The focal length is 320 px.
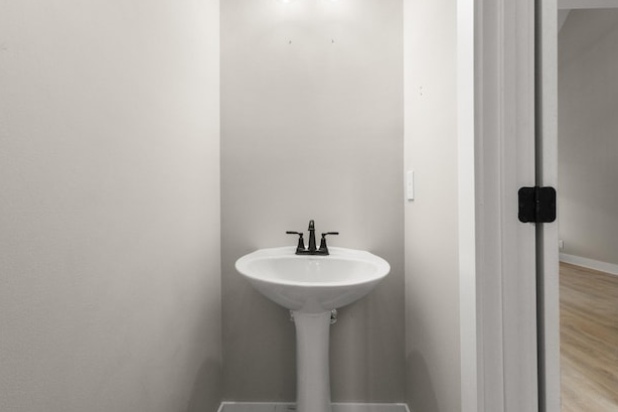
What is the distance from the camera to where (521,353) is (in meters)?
0.76

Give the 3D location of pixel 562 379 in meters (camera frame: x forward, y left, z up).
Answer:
(1.75, -1.37, -0.93)

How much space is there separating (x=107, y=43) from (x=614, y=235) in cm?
549

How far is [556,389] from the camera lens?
747mm

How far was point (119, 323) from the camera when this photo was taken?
79 cm

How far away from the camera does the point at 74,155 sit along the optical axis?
66 cm

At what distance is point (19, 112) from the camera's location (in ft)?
1.77

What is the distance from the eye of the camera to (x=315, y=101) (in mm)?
1571

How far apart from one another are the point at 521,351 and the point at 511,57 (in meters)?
0.69

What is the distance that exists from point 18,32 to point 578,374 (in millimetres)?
2633

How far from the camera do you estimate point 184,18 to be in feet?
3.91

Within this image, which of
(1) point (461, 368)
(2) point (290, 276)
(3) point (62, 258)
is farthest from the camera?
(2) point (290, 276)

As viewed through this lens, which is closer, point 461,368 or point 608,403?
point 461,368

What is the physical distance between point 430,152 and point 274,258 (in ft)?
2.52

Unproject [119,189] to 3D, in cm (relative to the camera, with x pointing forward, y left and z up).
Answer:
(80, 47, 4)

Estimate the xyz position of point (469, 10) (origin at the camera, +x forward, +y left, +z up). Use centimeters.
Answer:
(79, -39, 48)

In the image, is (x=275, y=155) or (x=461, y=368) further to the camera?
(x=275, y=155)

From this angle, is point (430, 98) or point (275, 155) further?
point (275, 155)

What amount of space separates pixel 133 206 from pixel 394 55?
1342 mm

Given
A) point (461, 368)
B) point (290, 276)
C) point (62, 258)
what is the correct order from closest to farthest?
point (62, 258) < point (461, 368) < point (290, 276)

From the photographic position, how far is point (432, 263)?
118 cm

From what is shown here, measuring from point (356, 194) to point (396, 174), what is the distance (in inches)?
8.4

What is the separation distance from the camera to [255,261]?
135 cm
